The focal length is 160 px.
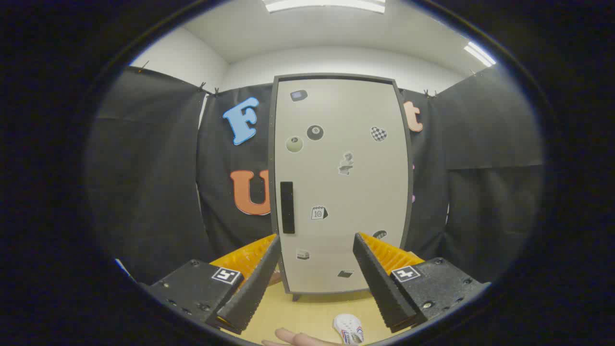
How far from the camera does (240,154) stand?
95.5cm

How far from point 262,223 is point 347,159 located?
77.4 cm

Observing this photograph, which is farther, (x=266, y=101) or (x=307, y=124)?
(x=266, y=101)

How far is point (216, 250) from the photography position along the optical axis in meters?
0.939

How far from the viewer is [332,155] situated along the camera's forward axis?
0.375 metres

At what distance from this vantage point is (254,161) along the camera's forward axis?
3.102 ft

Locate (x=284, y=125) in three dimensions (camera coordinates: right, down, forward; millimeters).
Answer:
(-72, -158, 375)

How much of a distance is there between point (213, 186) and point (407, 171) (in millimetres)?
1109

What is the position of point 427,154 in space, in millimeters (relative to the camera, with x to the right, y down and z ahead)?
(876, -216, 950)

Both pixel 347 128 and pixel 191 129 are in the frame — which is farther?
pixel 191 129

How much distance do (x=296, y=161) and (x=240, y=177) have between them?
711mm

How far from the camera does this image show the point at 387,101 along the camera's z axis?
366 mm

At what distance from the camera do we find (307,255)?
0.387m

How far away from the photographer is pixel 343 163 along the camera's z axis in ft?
1.230

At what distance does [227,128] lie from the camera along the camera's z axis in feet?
3.159

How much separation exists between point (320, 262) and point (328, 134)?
39.7 centimetres

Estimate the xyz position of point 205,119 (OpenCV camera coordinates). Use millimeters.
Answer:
(-838, -535, 945)

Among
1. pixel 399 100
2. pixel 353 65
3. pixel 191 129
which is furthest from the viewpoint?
pixel 353 65

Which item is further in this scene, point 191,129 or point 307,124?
point 191,129

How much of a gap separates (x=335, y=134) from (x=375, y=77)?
0.261 metres

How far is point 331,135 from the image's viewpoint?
0.373 metres

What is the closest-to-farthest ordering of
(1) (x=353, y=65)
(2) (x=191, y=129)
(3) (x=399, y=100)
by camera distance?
(3) (x=399, y=100)
(2) (x=191, y=129)
(1) (x=353, y=65)

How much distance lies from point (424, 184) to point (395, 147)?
89.4 centimetres
